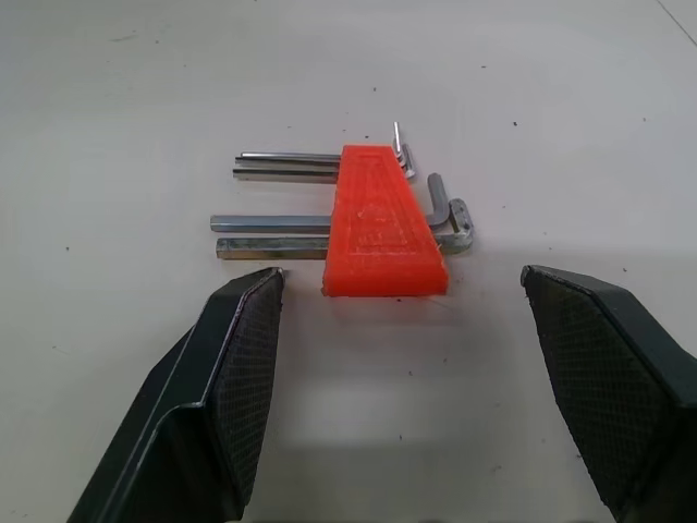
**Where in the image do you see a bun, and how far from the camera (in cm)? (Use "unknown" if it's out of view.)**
unknown

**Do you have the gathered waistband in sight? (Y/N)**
N.

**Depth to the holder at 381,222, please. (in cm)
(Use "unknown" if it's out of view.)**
10.0 centimetres.

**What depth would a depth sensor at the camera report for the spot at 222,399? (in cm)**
6.1 centimetres.

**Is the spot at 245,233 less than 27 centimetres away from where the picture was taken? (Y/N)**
Y.

